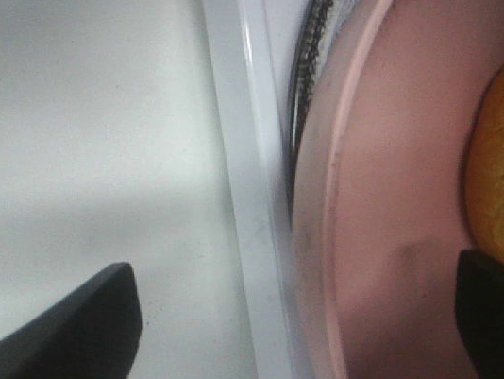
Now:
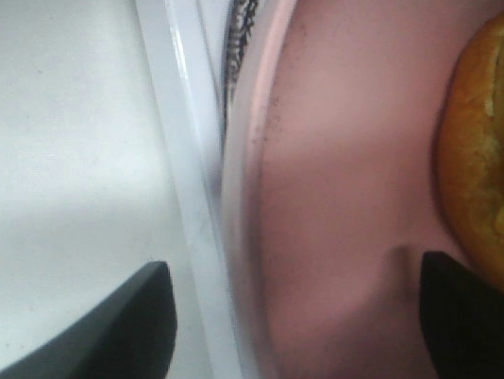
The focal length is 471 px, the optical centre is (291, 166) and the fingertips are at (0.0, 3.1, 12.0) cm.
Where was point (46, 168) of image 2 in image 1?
[119, 173]
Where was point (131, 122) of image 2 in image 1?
[192, 134]
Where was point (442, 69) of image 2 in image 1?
[471, 98]
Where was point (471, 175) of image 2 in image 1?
[497, 196]
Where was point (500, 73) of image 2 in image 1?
out of view
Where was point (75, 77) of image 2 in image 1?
[146, 92]
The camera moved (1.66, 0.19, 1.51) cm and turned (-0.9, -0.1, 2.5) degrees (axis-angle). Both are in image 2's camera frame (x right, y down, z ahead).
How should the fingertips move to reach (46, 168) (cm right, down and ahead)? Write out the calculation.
Match in image 1: (119, 173)
Lens distortion: small
Corrected for the turn = (119, 173) rotated by (0.9, 0.1, -2.5) degrees = (120, 173)
Parallax in x = 120 - 46 = 74 px
Pixels from centre = 120 - 291 = -171 px
Depth = (focal length * move right - pixels from centre * move ahead) / parallax = (471 * 1.66 - (-171) * 1.51) / 74 = (781.86 - (-258.21)) / 74 = 1040.07 / 74 = 14.1 cm
Right of the camera = (x - centre x) * depth / focal length = (46 - 291) * 14.1 / 471 = -7.3 cm
Down from the camera = (y - centre y) * depth / focal length = (168 - 166) * 14.1 / 471 = 0.1 cm
Offset = (right, down, depth) - fingertips = (-7.3, 0.1, 14.1) - (0.0, 3.1, 12.0) = (-7.3, -3.0, 2.1) cm
Between the fingers? no
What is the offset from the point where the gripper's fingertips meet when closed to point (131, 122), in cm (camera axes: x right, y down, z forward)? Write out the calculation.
Match in image 1: (192, 134)
Lens distortion: small
Corrected for the turn = (192, 134) rotated by (0.9, 0.1, -2.5) degrees = (191, 131)
Parallax in x = 191 - 131 = 60 px
Pixels from centre = 191 - 291 = -100 px
Depth = (focal length * move right - pixels from centre * move ahead) / parallax = (471 * 1.66 - (-100) * 1.51) / 60 = (781.86 - (-151)) / 60 = 932.86 / 60 = 15.5 cm
Right of the camera = (x - centre x) * depth / focal length = (131 - 291) * 15.5 / 471 = -5.3 cm
Down from the camera = (y - centre y) * depth / focal length = (122 - 166) * 15.5 / 471 = -1.4 cm
Offset = (right, down, depth) - fingertips = (-5.3, -1.4, 15.5) - (0.0, 3.1, 12.0) = (-5.3, -4.5, 3.5) cm
Between the fingers? no
